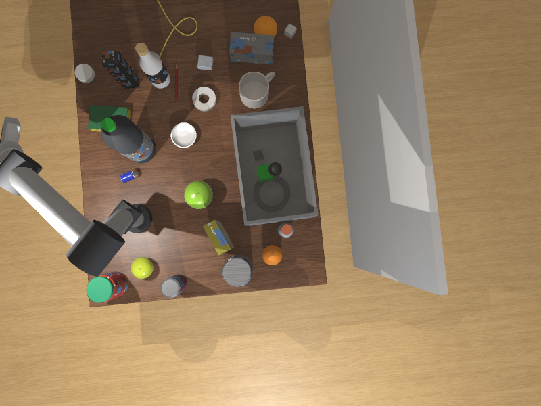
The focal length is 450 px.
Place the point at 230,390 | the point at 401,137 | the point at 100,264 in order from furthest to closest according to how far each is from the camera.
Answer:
1. the point at 230,390
2. the point at 401,137
3. the point at 100,264

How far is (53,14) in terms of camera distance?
2.06m

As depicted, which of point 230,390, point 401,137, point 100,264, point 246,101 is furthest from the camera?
point 230,390

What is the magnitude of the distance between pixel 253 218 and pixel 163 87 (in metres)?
0.49

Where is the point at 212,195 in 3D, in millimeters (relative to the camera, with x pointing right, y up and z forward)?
(-173, 21, 1335)

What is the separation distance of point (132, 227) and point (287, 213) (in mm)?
463

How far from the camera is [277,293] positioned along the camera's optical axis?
6.535 ft

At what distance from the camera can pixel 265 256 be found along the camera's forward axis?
1.32 metres

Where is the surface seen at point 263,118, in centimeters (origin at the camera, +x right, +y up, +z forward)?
(-2.0, 23.8, 127.9)

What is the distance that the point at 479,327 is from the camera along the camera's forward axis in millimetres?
2000

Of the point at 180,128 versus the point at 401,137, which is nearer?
the point at 401,137

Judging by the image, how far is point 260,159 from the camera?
1.36 meters

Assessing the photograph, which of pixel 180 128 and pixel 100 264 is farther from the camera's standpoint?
pixel 180 128

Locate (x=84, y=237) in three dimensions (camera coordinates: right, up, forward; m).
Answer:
(-0.302, -0.057, 0.735)

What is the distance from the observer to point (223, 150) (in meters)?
1.39

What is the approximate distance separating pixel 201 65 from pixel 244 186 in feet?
1.29

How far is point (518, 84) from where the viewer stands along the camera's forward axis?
82.09 inches

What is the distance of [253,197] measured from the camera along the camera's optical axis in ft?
4.53

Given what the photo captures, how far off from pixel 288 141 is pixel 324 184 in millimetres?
670

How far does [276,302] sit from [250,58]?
1073mm

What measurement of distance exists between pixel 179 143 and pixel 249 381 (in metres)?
1.13

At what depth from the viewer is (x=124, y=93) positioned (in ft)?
4.59
